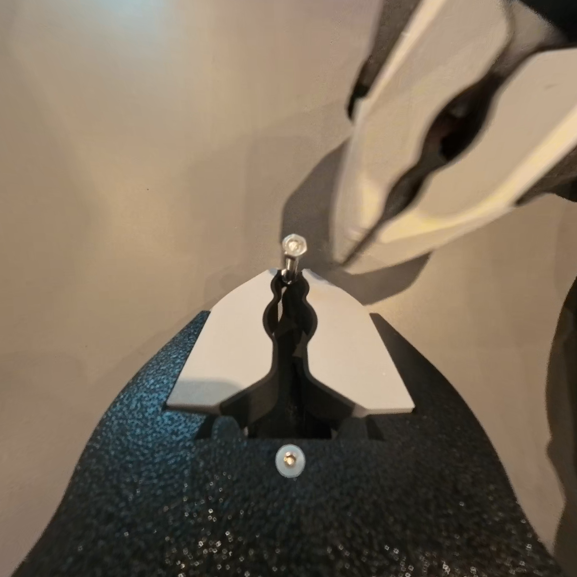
the counter at (120, 153) range from camera: 6.4 in.
real distance the point at (424, 102) to the counter at (120, 153): 7.0 in.
farther from lens, the point at (268, 10) or the point at (60, 202): The point at (268, 10).
the point at (268, 10) to the point at (423, 258) straight line: 9.2 in.
distance the point at (210, 460) to the point at (342, 300): 2.8 in.
the point at (60, 202) to the point at (71, 36) dist: 5.5 in.
the point at (342, 300) camera range: 4.0 in.
the point at (423, 258) depth: 6.1 in.
